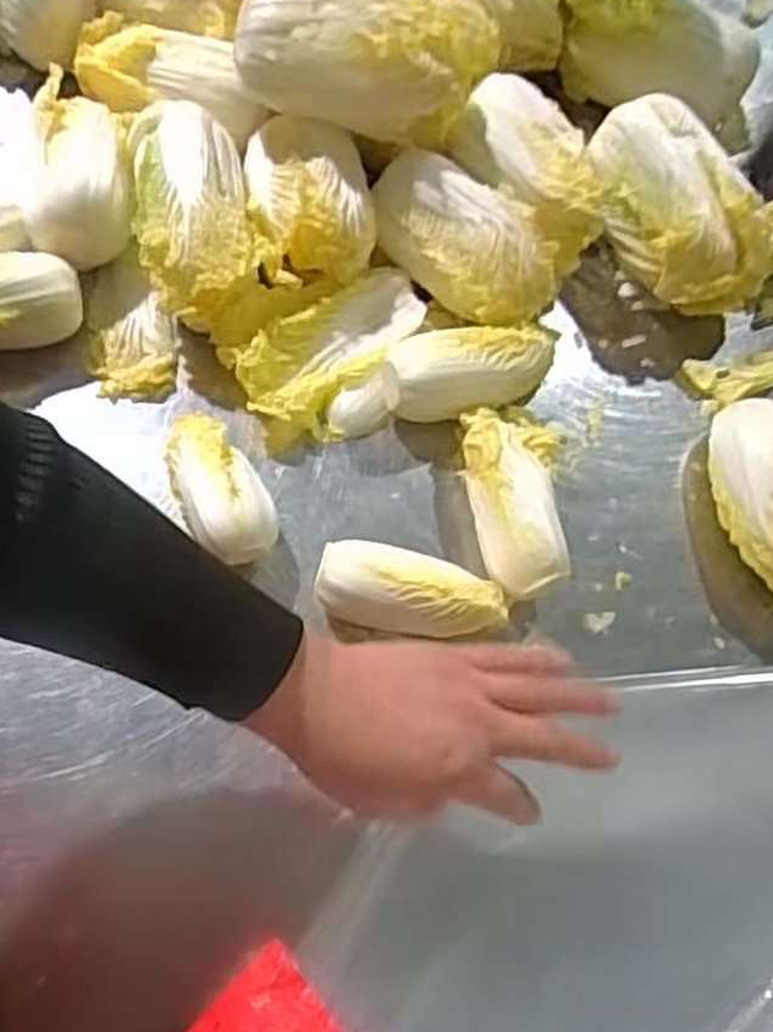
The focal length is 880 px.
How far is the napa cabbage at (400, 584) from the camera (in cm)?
49.7
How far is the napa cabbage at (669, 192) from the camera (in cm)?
55.8
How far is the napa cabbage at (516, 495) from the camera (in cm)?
51.2
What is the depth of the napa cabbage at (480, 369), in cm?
53.8
